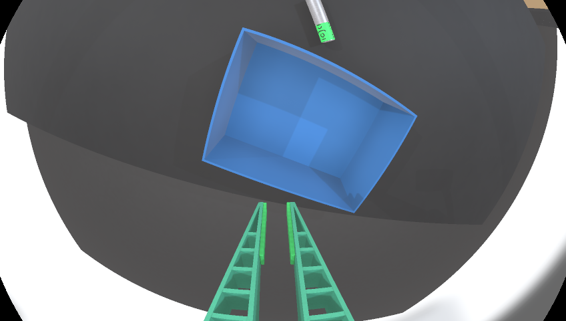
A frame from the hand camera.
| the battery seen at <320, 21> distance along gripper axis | 10.1 cm |
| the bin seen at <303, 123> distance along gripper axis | 11.7 cm |
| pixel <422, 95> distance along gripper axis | 11.0 cm |
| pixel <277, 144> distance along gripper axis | 11.9 cm |
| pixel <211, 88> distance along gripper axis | 12.3 cm |
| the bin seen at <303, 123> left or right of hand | Right |
